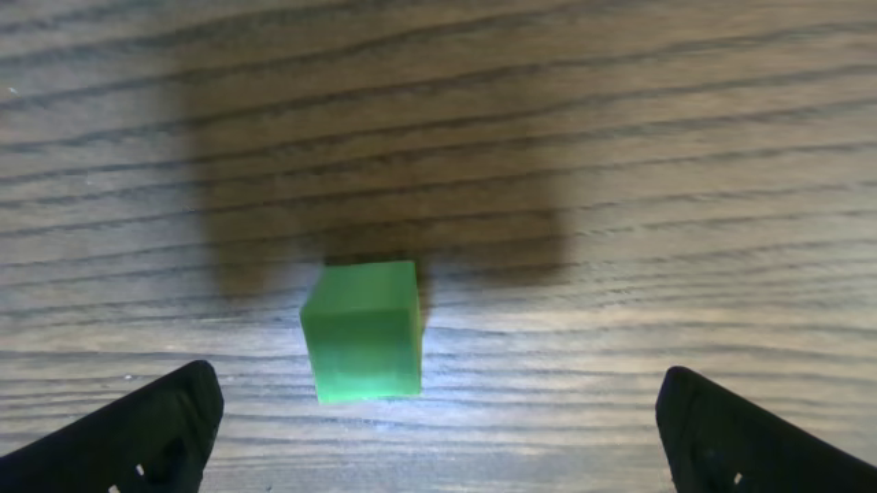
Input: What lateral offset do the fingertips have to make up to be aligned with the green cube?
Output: left: 1.8 cm
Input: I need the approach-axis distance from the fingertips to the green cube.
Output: about 1.1 cm
